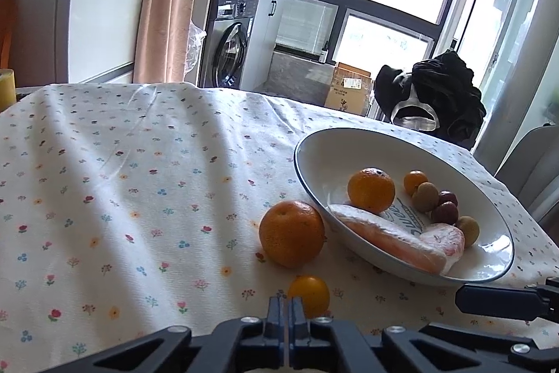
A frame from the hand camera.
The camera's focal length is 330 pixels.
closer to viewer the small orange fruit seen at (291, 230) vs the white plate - The small orange fruit.
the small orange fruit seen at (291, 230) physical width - 4.0 cm.
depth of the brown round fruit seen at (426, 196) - 29.2 cm.
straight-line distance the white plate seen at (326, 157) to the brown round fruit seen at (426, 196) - 10.0 cm.
